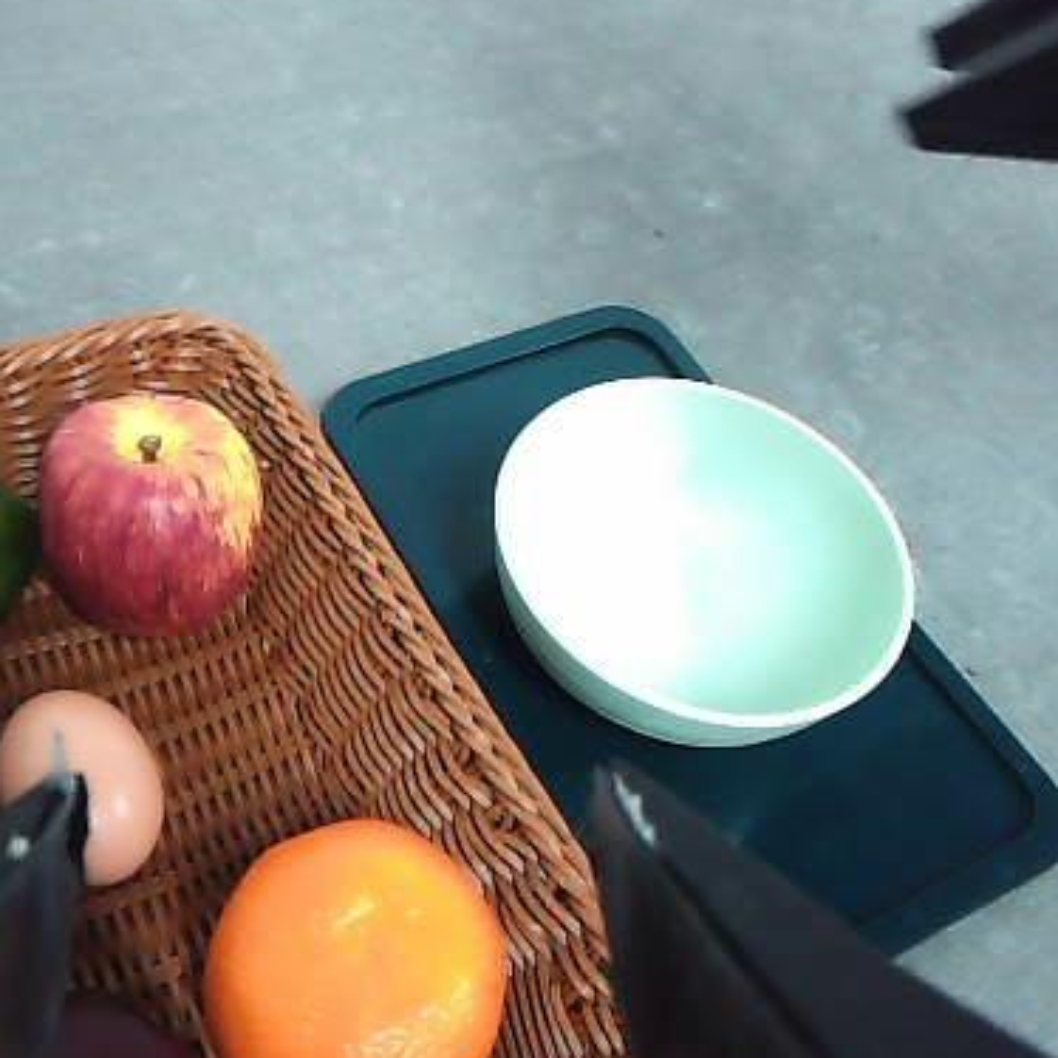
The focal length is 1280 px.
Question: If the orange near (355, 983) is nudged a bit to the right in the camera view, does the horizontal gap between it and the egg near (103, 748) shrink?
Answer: No.

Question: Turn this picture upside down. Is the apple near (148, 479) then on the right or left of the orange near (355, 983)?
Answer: Right.

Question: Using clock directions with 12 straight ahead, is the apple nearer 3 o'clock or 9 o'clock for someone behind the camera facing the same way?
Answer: 9 o'clock.

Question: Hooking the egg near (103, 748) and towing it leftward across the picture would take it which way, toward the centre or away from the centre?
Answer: Away from the centre.

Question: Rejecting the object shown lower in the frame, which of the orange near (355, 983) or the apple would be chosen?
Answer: The apple.

